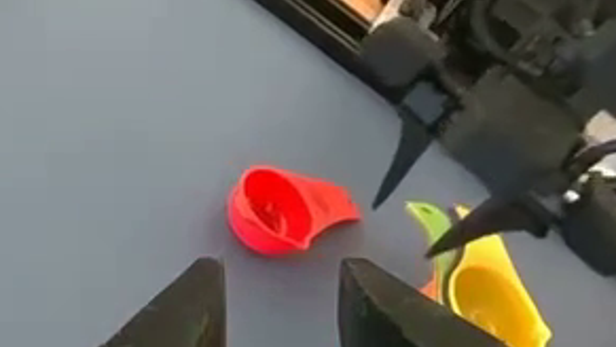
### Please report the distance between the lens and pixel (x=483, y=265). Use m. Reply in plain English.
Seen from the camera, pixel (x=483, y=265) lies at a depth of 0.476 m.

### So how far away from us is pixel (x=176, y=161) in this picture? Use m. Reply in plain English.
In this image, the depth of pixel (x=176, y=161) is roughly 0.475 m.

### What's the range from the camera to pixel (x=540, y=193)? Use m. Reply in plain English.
The distance from the camera to pixel (x=540, y=193) is 0.378 m.

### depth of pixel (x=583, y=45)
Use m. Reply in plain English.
The camera is separated from pixel (x=583, y=45) by 0.314 m.

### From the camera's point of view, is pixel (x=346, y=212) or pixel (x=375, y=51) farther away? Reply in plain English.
Of pixel (x=375, y=51) and pixel (x=346, y=212), the one sitting further away is pixel (x=346, y=212).

